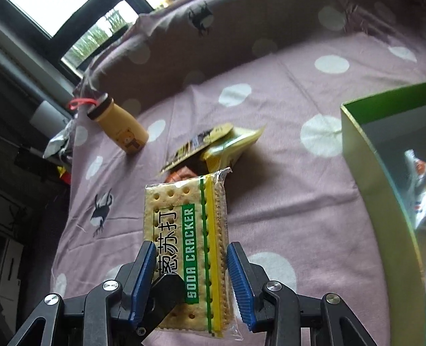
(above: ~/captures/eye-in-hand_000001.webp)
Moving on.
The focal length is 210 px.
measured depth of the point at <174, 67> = 19.4 inches
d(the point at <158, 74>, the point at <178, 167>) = 14.1 inches
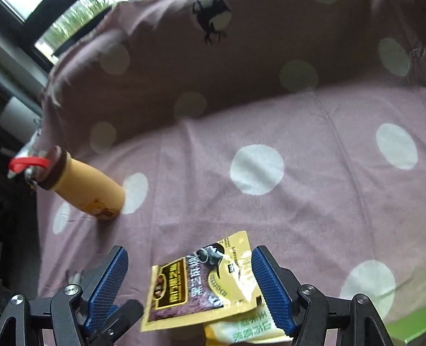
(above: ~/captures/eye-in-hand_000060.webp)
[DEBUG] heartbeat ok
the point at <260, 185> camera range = 9.1 inches
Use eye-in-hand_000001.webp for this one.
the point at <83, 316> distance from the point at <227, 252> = 3.3 inches
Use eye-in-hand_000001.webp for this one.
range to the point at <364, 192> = 6.2 inches
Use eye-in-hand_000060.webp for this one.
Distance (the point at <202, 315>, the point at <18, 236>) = 83.3 inches
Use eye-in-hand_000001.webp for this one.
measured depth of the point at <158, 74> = 19.9 inches
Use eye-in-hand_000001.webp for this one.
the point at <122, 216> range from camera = 12.6 inches
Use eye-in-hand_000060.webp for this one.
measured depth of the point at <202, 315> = 5.7 inches
